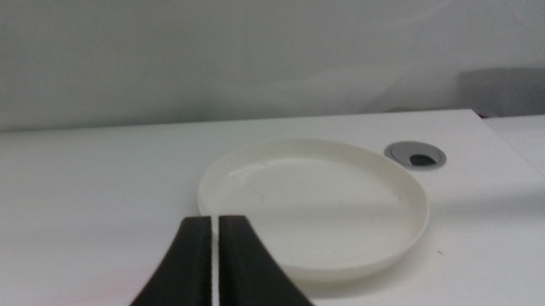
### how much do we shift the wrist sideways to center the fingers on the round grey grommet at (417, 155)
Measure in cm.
Right: 20.7 cm.

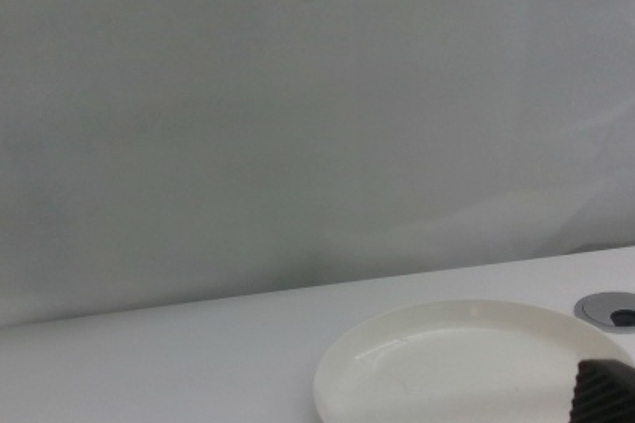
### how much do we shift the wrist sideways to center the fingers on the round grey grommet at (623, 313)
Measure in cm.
Right: 24.7 cm.

